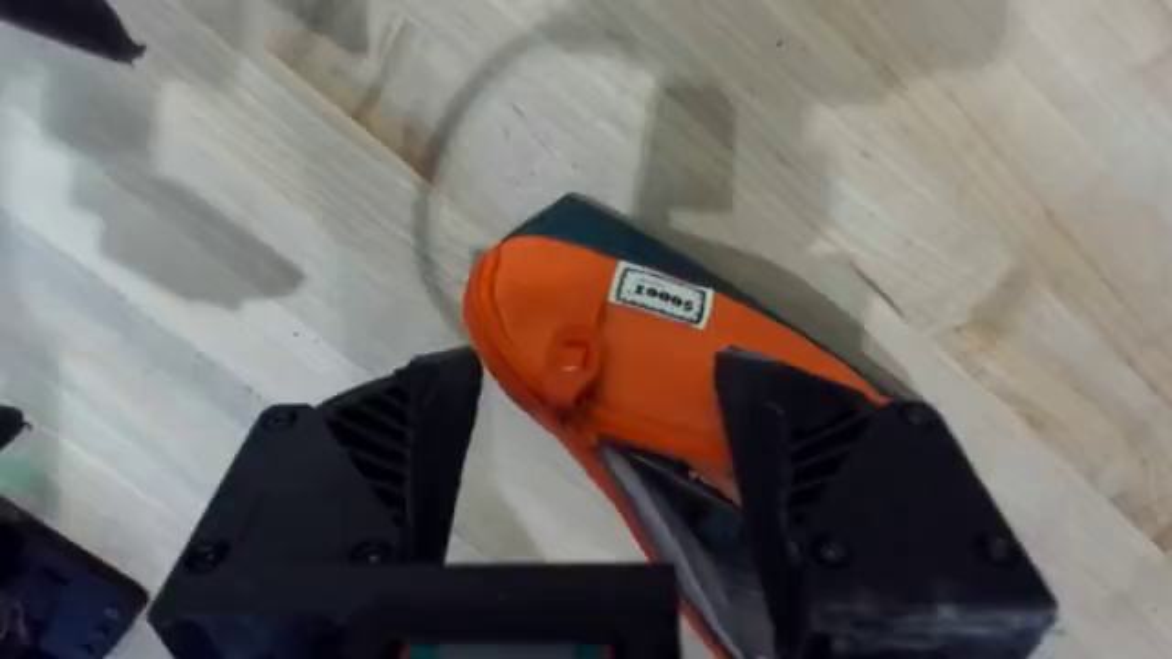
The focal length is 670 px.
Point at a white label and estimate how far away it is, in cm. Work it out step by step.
Position in the image: (645, 290)
Edges: (614, 281), (709, 309)
Apparent size = sqrt((709 - 614)^2 + (309 - 281)^2) = 99 px
Physical size ≈ 3.6 cm
Distance from the camera = focal length * physical size / apparent size = 670 * 3.6 / 99 = 24.4 cm
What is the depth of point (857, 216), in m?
0.270
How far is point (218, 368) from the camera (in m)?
0.317
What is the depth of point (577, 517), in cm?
33.1
